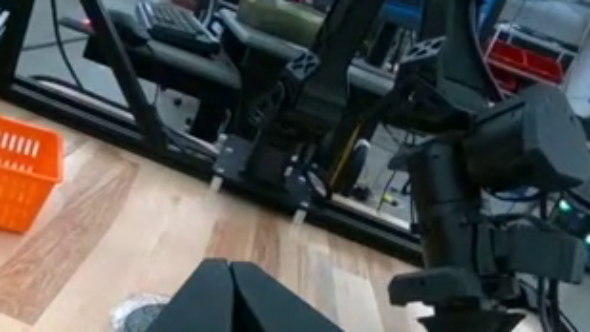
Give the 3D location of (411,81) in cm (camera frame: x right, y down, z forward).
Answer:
(9.8, -7.4, 57.3)

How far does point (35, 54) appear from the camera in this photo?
83.3 centimetres

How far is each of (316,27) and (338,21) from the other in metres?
0.722

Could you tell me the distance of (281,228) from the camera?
0.725 meters

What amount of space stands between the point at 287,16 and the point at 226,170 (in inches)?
29.34

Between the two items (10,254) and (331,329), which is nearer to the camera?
(331,329)

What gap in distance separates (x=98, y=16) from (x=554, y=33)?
190.49 inches

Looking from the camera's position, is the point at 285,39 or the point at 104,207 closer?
the point at 104,207

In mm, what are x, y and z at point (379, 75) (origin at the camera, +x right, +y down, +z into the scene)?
(158, -178, 1283)

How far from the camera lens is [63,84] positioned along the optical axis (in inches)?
32.26

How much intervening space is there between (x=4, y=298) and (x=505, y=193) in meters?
0.390

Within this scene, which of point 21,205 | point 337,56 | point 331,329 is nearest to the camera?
point 331,329

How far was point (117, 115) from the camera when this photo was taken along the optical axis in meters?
0.794

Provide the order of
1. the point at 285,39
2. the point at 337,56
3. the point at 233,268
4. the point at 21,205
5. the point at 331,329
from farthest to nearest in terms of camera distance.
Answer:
the point at 285,39
the point at 337,56
the point at 21,205
the point at 233,268
the point at 331,329

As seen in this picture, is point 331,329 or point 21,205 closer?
point 331,329

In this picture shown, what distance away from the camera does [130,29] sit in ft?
3.669

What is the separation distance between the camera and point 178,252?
0.553 m

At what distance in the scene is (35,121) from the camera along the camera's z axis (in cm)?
72.0

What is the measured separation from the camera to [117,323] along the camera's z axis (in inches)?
16.14

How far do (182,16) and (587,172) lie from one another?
1.076m

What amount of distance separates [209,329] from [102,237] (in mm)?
469

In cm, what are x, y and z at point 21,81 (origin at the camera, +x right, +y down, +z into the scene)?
(-35.6, -11.3, 76.5)

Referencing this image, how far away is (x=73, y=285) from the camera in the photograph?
16.97 inches
